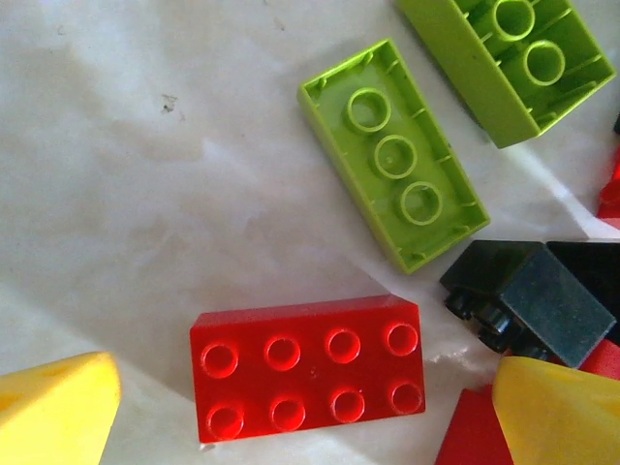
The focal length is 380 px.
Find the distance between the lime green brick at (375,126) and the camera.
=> ~111 millimetres
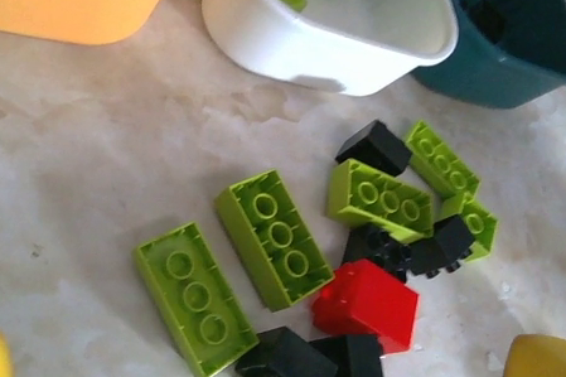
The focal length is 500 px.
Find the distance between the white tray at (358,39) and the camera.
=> ~262 millimetres
